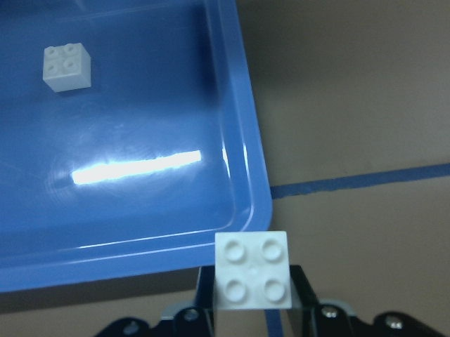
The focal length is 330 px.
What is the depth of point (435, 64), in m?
0.27
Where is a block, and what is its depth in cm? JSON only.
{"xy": [252, 259], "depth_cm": 13.9}
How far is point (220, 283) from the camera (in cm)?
13.5
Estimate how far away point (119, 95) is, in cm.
26.5
